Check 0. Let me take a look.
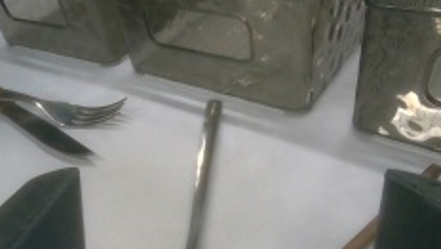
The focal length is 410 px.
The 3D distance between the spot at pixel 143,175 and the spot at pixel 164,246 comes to 5.4 centimeters.
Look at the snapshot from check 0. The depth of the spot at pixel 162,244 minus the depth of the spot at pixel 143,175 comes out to -4.0 centimeters.
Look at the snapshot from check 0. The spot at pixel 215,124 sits 26.8 centimeters from the camera.
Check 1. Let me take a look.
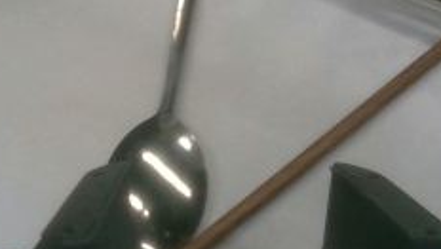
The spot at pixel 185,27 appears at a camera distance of 19.1 centimeters.
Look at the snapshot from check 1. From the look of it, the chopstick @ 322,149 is 15.5 centimeters from the camera.
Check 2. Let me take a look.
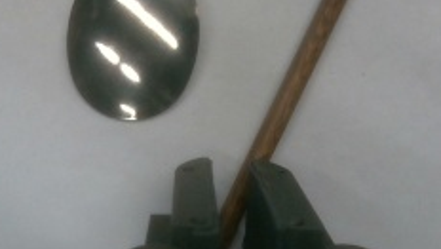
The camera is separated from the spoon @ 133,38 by 11.8 centimeters.
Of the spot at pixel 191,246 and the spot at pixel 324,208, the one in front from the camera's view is the spot at pixel 191,246.
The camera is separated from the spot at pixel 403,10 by 13.3 centimeters.
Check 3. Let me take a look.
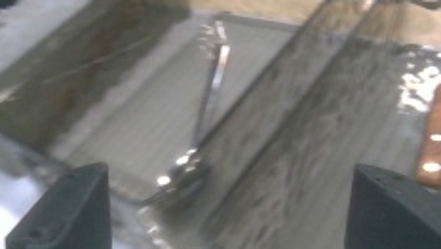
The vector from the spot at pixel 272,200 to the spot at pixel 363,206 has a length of 12.2 centimeters.
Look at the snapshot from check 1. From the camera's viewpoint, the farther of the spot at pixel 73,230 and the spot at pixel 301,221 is the spot at pixel 301,221.
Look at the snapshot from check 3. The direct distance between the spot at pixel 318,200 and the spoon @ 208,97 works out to 13.3 centimeters.
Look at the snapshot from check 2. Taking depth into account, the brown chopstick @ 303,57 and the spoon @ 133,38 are 4.9 centimeters apart.
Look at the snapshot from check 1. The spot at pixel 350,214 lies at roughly 8.3 centimeters from the camera.
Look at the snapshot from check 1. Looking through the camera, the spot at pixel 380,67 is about 18.0 centimeters away.
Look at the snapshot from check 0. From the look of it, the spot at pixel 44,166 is 25.6 centimeters from the camera.
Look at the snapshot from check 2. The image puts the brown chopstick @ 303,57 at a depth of 12.4 centimeters.
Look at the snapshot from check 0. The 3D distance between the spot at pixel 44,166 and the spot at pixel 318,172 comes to 16.8 centimeters.
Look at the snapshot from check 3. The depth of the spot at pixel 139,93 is 36.2 centimeters.
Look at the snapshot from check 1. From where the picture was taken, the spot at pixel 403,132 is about 16.3 centimeters away.
